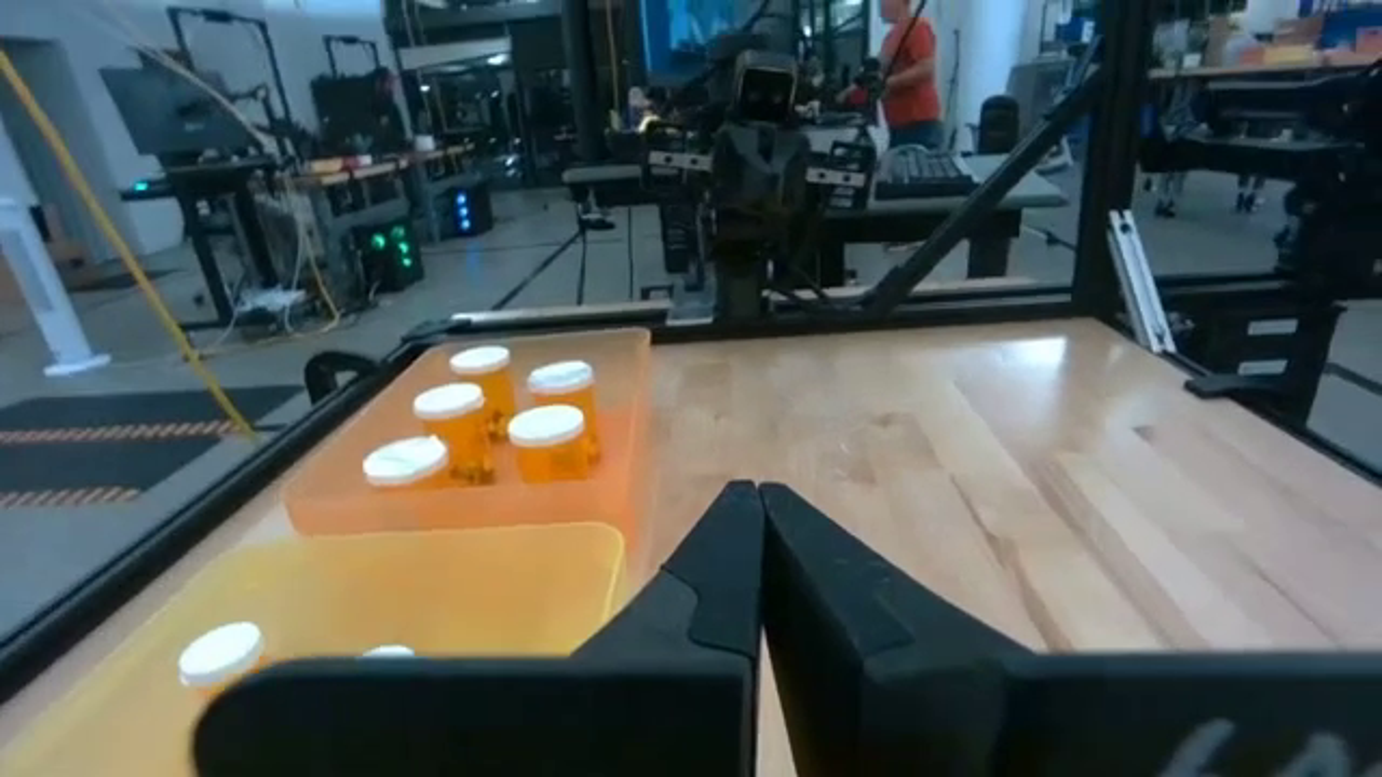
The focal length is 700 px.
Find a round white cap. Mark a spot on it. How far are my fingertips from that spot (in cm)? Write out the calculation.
Where the fingertips would meet: at (761, 517), depth ≈ 11.0 cm
Round white cap: at (411, 460), depth ≈ 38.4 cm
Forward = object depth - fingertip depth = 38.4 - 11.0 = 27.4 cm
Right of the fingertips ≈ -16.7 cm
Down from the fingertips ≈ 1.7 cm
Total distance = √(forward² + right² + down²) = √(27.4² + (-16.7)² + 1.7²) = 32.1 cm
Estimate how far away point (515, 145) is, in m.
5.050
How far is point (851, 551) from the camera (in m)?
0.080
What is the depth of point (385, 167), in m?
4.685
